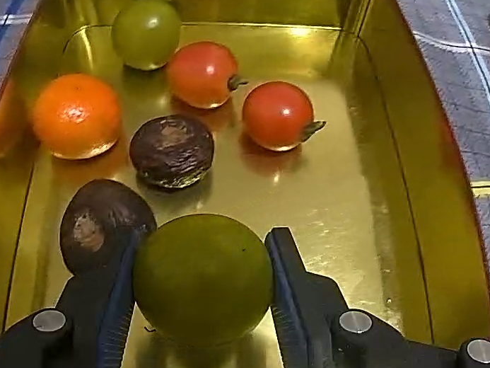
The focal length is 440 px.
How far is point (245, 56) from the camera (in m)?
0.236
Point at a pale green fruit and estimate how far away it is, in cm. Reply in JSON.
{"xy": [147, 32], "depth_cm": 20.9}
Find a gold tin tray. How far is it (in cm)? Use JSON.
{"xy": [432, 100], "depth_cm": 16.1}
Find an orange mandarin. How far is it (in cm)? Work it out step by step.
Location: (76, 115)
Edge pixels: (76, 73), (76, 160)
Size in the image = 160 − 73 = 87 px
Actual size ≈ 3.7 cm
Depth = focal length × actual size / size in the image = 440 × 3.7 / 87 = 18.7 cm
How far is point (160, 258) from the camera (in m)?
0.104
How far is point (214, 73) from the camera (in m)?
0.198
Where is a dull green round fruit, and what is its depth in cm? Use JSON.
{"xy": [202, 280], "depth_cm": 10.0}
